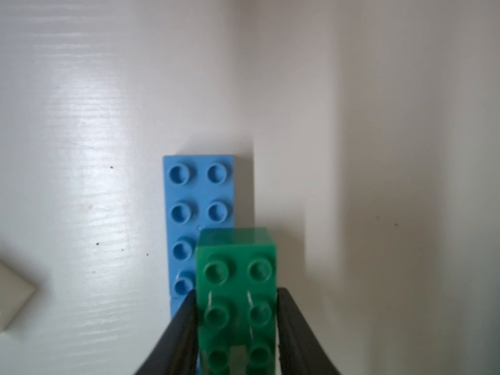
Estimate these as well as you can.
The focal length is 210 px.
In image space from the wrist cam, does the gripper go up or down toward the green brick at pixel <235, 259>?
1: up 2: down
1
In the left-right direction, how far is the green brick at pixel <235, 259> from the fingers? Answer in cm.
0.1 cm to the right
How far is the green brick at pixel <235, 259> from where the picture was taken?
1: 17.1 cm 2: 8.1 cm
2
